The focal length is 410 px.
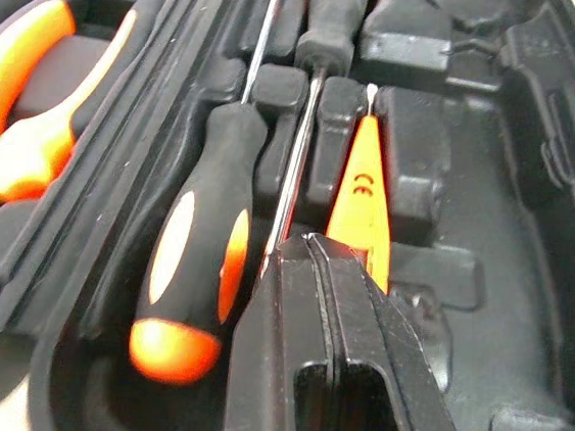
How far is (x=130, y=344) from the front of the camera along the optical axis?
3.41 inches

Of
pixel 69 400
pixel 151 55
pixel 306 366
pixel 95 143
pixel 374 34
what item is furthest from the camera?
pixel 374 34

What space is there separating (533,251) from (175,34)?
0.135 metres

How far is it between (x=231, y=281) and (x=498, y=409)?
0.233 feet

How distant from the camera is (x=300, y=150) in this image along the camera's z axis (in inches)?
4.79

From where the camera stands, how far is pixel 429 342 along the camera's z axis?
9.4 cm

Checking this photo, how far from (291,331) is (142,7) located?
0.145m

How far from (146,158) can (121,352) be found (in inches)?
1.95

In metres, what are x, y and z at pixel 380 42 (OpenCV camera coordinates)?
(0.035, -0.065, 0.155)

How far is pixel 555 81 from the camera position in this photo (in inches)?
5.69

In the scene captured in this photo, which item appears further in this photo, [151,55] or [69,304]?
[151,55]

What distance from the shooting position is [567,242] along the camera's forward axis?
115 mm

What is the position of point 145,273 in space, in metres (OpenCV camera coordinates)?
(-0.034, 0.014, 0.094)

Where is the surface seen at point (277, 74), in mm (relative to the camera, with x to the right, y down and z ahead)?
(-3, -48, 137)

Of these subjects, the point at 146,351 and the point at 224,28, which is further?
the point at 224,28

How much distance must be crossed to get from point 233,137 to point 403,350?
0.080 m

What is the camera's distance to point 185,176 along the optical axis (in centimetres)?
11.4

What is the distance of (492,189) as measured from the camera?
0.441 feet

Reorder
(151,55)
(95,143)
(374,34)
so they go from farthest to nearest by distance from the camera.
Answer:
(374,34) > (151,55) > (95,143)

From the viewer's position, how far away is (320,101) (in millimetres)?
132

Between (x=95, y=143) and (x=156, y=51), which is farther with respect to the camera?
(x=156, y=51)

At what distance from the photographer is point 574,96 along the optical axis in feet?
0.439

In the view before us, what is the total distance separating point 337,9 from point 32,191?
12.6cm
